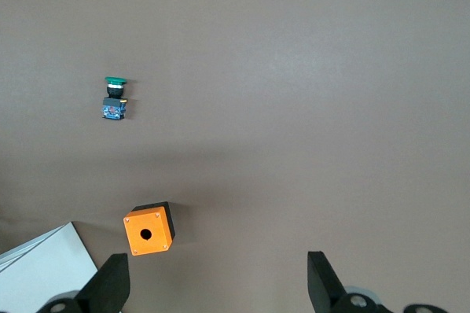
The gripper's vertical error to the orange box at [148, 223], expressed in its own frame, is 133mm down.
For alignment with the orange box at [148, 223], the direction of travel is left.
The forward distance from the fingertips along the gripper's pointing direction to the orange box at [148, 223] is 395mm.
